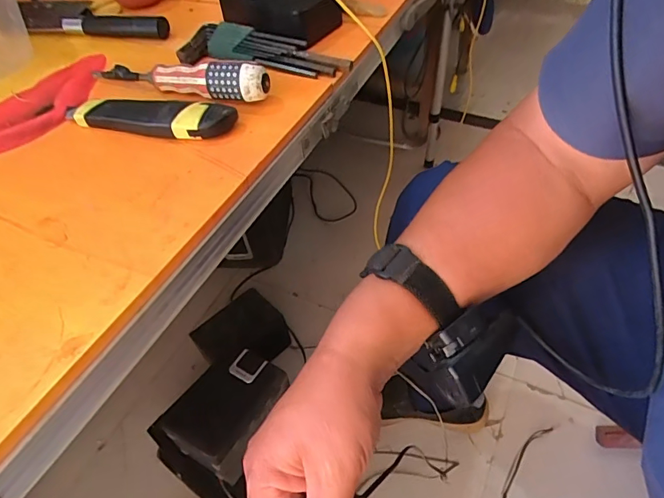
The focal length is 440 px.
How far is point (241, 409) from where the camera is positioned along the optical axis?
553 millimetres

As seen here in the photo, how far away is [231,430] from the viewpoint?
0.54 metres

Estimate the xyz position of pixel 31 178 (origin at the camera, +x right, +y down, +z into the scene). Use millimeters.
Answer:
(-238, -55, 365)

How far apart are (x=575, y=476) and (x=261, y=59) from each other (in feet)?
2.42

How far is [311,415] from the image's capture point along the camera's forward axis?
0.781 feet

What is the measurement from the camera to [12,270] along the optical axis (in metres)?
0.30

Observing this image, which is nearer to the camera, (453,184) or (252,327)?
(453,184)

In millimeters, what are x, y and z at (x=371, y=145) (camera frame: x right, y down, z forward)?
(103, -260, 1146)

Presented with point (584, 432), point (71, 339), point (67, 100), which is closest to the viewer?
point (71, 339)

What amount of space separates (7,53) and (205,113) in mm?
292

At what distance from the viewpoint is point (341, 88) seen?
0.45 meters

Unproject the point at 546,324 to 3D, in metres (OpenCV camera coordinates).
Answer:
(0.175, 0.062, 0.350)

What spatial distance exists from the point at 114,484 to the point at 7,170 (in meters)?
0.55

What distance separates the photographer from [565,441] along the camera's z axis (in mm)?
698

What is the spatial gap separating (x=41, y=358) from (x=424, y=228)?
9.43 inches

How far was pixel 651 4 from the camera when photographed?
0.685 feet

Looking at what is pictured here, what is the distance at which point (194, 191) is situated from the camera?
34.3 cm

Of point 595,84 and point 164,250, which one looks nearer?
point 595,84

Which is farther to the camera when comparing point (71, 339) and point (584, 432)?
point (584, 432)

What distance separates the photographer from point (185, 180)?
1.165ft

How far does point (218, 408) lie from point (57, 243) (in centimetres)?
31.7

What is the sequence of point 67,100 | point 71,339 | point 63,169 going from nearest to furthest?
point 71,339
point 63,169
point 67,100

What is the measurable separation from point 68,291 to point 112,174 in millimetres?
118
